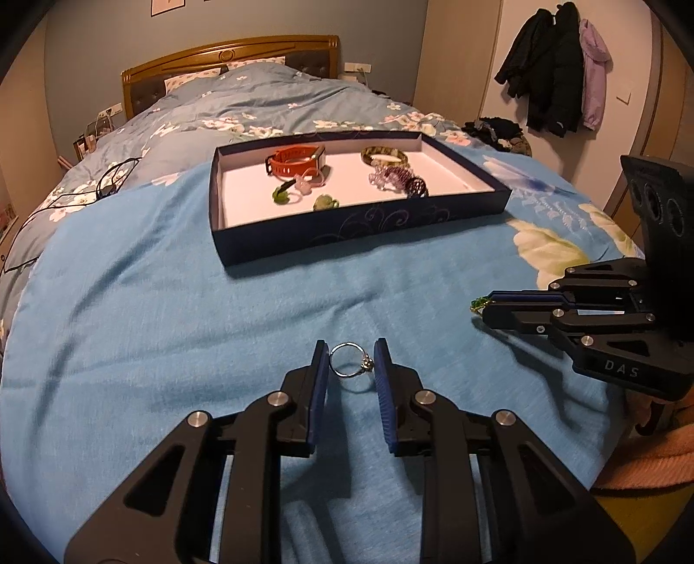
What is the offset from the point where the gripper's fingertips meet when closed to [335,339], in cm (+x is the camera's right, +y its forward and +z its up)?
(-0.7, 1.7, 0.1)

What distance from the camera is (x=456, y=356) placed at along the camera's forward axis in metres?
0.145

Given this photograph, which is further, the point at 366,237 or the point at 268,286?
the point at 366,237

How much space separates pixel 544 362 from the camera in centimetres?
14.1

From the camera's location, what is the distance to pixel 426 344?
0.490ft

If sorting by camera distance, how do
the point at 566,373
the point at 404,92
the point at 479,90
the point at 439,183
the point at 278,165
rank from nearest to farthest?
the point at 566,373 < the point at 278,165 < the point at 439,183 < the point at 479,90 < the point at 404,92

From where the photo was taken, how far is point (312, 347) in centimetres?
14.2

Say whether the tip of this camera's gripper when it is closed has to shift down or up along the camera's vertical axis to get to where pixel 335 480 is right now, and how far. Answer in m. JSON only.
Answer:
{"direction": "down", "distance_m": 0.055}

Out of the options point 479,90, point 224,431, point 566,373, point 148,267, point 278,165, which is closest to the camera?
point 224,431

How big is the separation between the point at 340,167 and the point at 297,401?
277 mm

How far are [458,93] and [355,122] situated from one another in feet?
5.227

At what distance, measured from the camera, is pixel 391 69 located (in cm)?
192.7

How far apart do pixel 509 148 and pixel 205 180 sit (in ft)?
5.668

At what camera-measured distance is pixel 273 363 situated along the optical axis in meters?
0.133

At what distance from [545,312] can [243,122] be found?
0.872 m

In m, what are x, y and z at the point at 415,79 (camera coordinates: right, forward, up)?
(0.665, 2.071, 2.007)

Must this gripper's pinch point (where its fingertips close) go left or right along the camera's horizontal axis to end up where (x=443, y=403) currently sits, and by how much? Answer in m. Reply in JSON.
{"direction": "right", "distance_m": 0.030}

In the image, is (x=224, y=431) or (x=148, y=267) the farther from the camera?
(x=148, y=267)

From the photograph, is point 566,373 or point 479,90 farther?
point 479,90

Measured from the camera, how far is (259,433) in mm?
63

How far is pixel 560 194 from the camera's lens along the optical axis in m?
0.362

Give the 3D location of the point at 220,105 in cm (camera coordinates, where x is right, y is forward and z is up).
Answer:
(-48.3, 76.1, 65.3)

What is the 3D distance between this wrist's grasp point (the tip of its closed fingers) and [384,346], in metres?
0.022

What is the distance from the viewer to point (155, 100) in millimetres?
1275

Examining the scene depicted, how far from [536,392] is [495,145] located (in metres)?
1.718

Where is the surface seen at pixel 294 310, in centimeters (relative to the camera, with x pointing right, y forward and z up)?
(-3.3, 15.7, -1.9)

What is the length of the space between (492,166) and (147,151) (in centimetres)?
73.2
